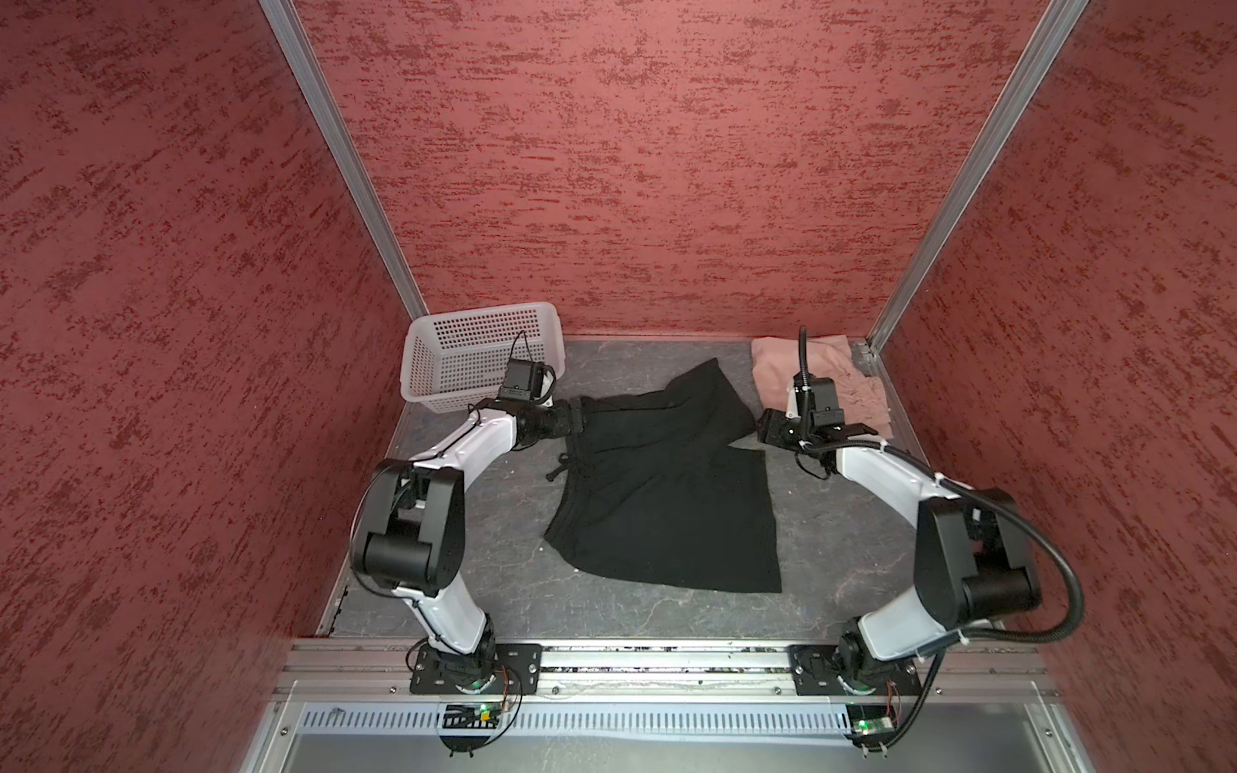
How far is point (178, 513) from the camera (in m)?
0.57
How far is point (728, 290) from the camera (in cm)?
114.2
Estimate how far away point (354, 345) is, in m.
0.94
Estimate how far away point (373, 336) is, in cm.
100.3
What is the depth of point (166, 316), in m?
0.56
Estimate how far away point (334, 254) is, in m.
0.88
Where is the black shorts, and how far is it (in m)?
(663, 483), 0.945 m
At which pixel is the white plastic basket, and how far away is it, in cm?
(453, 359), 118.4 cm
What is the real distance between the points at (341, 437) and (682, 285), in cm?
79.5
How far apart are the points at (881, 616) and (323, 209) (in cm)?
111.4
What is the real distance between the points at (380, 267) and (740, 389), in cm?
87.5
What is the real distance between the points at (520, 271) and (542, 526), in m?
0.59
